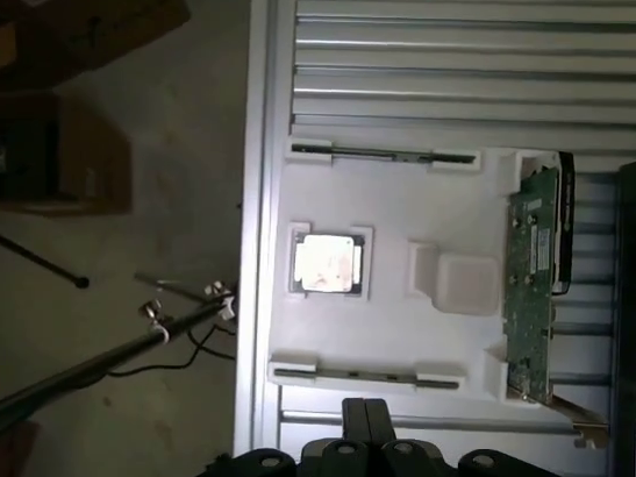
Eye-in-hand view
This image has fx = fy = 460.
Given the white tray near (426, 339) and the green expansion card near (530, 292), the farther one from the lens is the white tray.
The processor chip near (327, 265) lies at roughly 345 millimetres from the camera.
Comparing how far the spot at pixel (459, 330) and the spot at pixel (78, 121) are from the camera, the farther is the spot at pixel (78, 121).
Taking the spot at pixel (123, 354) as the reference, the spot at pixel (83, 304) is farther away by 827 millimetres.
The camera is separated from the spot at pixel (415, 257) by 347 millimetres.
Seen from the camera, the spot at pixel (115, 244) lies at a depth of 1269 millimetres.
